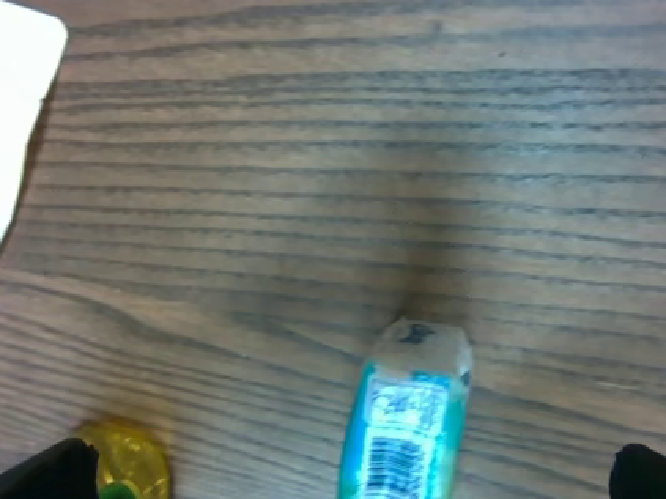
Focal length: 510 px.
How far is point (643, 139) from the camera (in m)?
0.151
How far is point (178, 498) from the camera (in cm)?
19.0
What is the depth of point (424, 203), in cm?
16.2
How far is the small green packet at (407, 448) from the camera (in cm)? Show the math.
Physical size ≈ 2.7 cm
Opposite edges: (347, 438), (455, 456)
Size in pixels = √((455 - 347)² + (456 - 438)²) = 109 px
Depth = focal length · physical size / size in pixels = 510 · 2.7 / 109 = 12.6 cm
